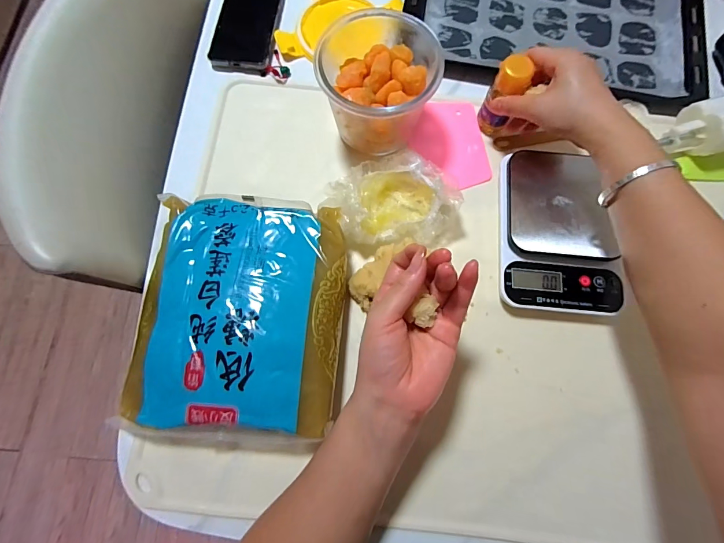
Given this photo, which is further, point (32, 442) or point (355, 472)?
point (32, 442)

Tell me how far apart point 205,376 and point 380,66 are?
13.41 inches

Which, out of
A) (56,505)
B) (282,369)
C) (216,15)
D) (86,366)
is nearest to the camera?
(282,369)

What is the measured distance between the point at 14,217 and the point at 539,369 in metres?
0.529

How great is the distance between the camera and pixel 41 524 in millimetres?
993

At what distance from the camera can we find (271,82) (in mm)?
467

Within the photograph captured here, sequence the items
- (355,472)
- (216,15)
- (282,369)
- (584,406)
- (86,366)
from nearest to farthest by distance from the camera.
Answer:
(355,472), (282,369), (584,406), (216,15), (86,366)

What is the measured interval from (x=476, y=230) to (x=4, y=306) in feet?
4.755

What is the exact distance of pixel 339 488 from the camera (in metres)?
0.264

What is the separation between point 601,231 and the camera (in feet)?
1.230

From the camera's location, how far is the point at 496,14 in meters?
0.493

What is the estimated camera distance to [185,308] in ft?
1.118

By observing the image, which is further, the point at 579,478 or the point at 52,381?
the point at 52,381

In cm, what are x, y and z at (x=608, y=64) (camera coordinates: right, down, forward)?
(32.5, -27.3, 47.3)

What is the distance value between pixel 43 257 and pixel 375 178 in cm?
32.7

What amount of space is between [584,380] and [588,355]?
0.026 metres

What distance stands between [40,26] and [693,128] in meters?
0.739

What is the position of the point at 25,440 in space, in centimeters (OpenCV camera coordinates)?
(-96.5, 48.5, 104.4)

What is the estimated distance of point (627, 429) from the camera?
35.6 cm

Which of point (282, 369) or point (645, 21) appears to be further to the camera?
point (645, 21)

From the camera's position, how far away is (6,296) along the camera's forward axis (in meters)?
1.148

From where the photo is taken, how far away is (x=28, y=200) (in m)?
0.354

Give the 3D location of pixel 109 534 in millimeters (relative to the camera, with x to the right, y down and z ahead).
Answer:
(-675, 700, 968)
